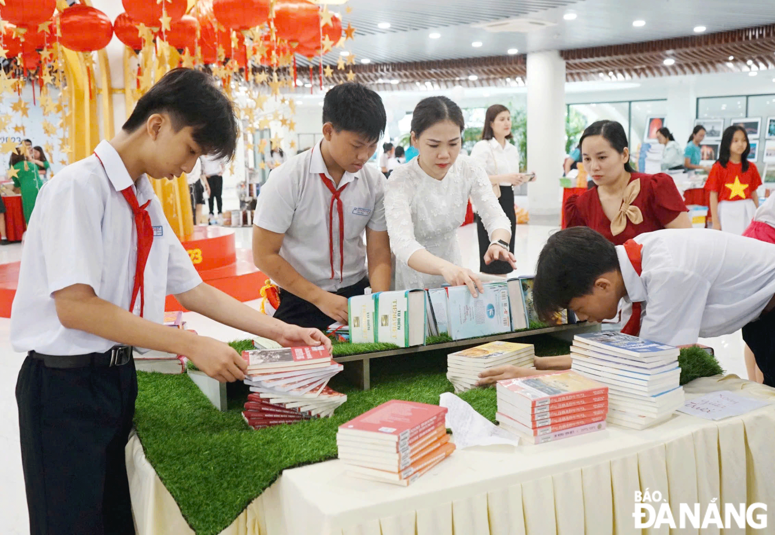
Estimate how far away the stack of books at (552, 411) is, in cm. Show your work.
Endpoints: (495, 415), (608, 398)
True size ~ 28.6 cm
Size in the image = sqrt((608 - 495)**2 + (415 - 398)**2) = 114 px
Focal length ~ 670 px
Depth = focal length * true size / size in the image = 670 * 28.6 / 114 = 168.1 cm
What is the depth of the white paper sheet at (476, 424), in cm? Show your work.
Endpoints: (439, 395), (517, 445)
True size ~ 23.5 cm
Size in the image = sqrt((517 - 439)**2 + (445 - 395)**2) = 93 px
Depth = focal length * true size / size in the image = 670 * 23.5 / 93 = 169.3 cm
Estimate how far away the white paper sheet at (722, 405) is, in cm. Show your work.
Endpoints: (677, 410), (768, 403)
True size ~ 25.7 cm
Size in the image = sqrt((768 - 677)**2 + (410 - 403)**2) = 91 px
Depth = focal length * true size / size in the image = 670 * 25.7 / 91 = 189.2 cm
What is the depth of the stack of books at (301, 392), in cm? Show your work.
Endpoints: (247, 395), (347, 396)
True size ~ 27.2 cm
Size in the image = sqrt((347 - 247)**2 + (396 - 395)**2) = 100 px
Depth = focal length * true size / size in the image = 670 * 27.2 / 100 = 182.2 cm
